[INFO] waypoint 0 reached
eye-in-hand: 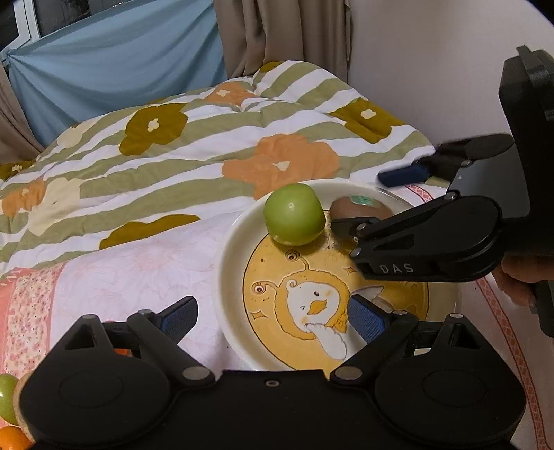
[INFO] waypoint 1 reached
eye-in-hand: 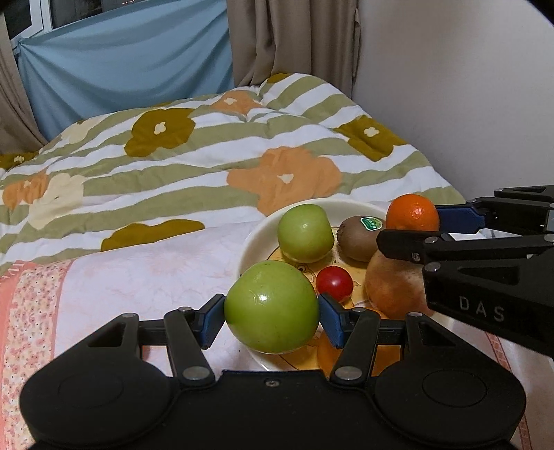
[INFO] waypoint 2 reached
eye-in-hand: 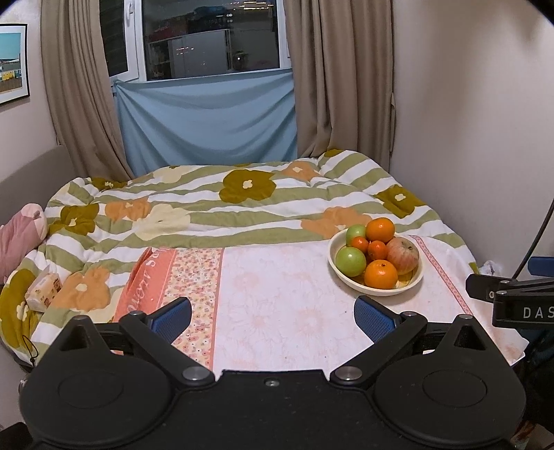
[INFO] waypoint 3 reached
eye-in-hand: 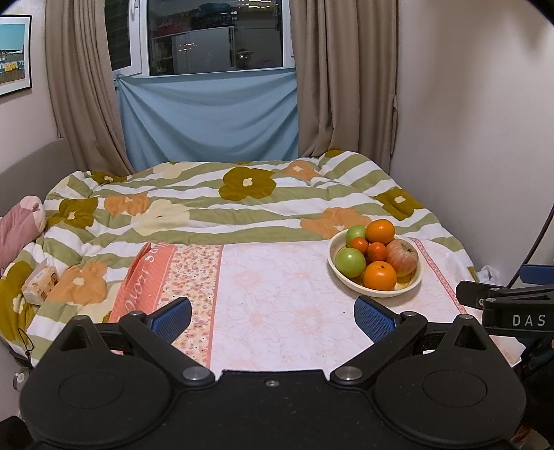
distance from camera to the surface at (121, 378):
52 mm.
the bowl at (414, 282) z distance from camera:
418 mm.
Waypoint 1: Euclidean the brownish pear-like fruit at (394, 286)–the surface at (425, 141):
963 mm.
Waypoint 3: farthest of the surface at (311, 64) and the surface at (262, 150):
The surface at (262, 150).
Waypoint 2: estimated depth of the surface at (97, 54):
933 mm.
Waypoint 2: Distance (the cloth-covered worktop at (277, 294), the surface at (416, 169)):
1280 mm.
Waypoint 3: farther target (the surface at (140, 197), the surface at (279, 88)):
The surface at (279, 88).
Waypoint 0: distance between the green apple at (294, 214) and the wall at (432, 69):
919 mm.
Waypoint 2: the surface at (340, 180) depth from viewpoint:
1267 mm.
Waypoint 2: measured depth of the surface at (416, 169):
1286 mm.
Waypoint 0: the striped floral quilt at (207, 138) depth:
653 mm.
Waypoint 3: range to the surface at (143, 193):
1119 mm.
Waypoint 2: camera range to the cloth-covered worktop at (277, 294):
449 mm.
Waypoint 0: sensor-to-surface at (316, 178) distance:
573 mm.
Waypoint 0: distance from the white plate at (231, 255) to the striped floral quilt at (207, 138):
551 mm.
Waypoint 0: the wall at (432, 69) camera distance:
632 mm.
